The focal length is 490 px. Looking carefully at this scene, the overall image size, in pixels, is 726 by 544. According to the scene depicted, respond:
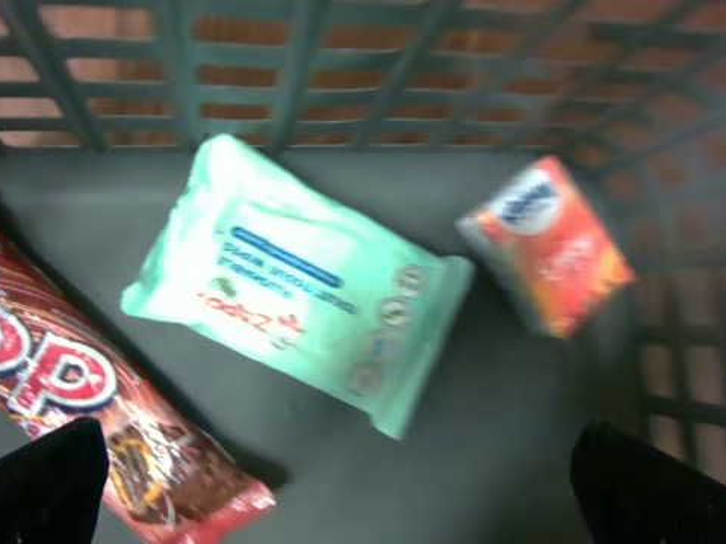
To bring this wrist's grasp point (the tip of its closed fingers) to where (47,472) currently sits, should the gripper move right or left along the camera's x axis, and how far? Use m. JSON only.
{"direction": "left", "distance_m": 0.046}

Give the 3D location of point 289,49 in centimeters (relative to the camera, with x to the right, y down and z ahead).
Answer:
(-2.2, -6.5, 14.3)

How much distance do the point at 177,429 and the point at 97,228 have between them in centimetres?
8.9

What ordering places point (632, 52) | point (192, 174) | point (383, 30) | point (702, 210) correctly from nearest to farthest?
point (383, 30)
point (632, 52)
point (192, 174)
point (702, 210)

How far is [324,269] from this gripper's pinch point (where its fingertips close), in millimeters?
118

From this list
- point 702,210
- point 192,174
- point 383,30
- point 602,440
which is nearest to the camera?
point 602,440

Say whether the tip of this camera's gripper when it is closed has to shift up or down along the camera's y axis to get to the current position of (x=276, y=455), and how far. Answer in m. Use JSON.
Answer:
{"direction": "down", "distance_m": 0.048}

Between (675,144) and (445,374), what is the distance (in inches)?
5.57

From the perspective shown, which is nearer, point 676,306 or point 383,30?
point 383,30

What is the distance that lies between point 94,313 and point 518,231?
0.610 feet

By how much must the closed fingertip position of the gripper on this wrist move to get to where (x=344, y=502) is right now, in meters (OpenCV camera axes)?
(-0.003, 0.071, 0.128)

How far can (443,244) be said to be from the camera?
0.794 feet

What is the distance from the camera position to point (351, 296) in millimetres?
211

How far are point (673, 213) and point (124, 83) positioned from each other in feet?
0.766

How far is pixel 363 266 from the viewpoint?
8.38 inches

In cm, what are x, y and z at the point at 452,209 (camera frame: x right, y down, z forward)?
(4.4, -3.1, 24.4)

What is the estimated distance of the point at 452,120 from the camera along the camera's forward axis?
0.203m

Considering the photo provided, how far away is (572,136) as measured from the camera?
0.234 m

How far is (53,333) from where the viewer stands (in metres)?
0.179

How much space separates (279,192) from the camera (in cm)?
20.3

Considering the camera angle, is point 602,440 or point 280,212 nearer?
point 602,440

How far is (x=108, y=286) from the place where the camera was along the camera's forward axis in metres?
0.199

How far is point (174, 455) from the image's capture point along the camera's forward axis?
0.188 m

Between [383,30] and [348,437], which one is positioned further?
[348,437]

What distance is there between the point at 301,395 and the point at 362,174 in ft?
0.346

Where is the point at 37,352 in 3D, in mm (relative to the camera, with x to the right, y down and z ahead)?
(-123, 30, 177)

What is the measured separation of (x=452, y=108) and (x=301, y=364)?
12.0 centimetres
